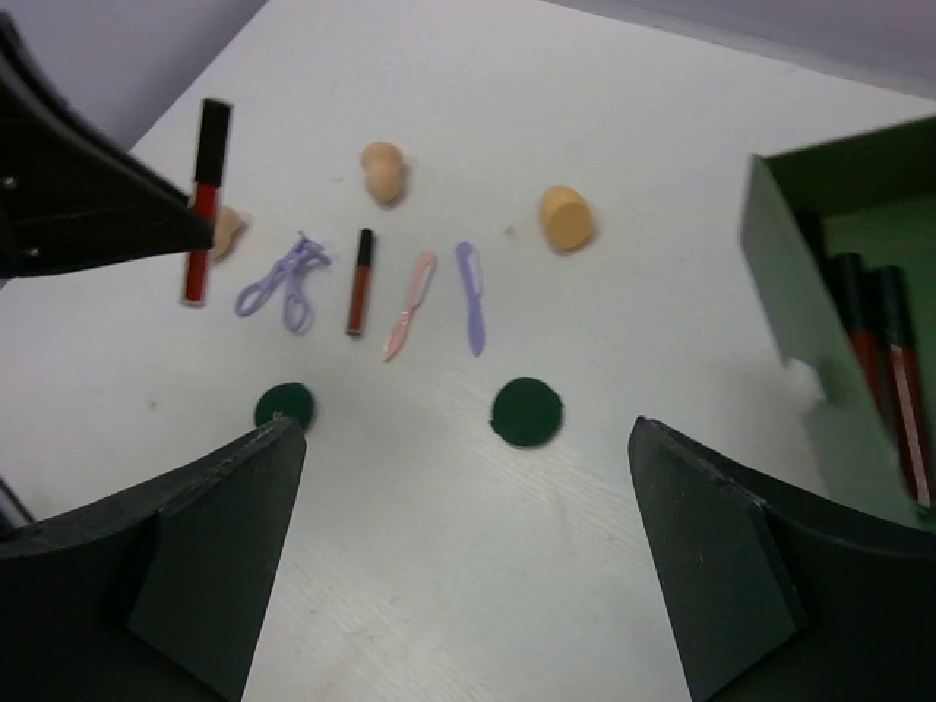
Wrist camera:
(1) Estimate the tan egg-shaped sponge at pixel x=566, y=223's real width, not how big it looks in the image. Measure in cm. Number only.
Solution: 3.9
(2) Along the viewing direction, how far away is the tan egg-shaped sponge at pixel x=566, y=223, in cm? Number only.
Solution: 45.5
